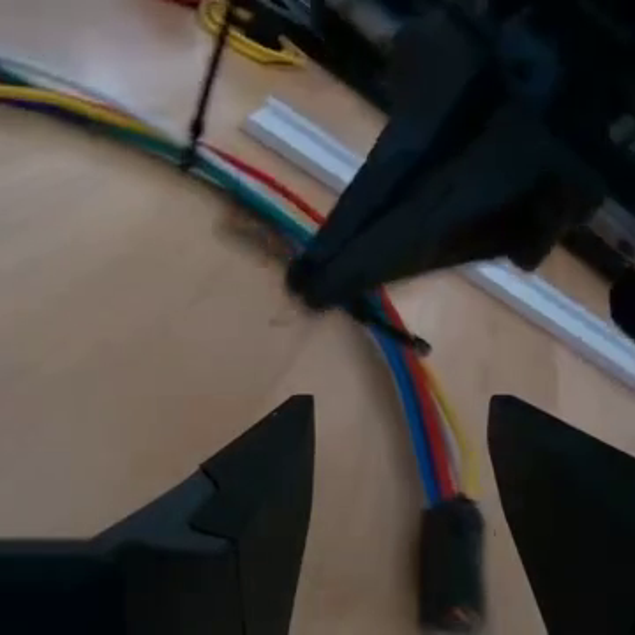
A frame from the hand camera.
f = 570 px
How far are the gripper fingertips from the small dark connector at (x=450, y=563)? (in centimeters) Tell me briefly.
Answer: The small dark connector at (x=450, y=563) lies roughly 8.7cm from the fingertips.
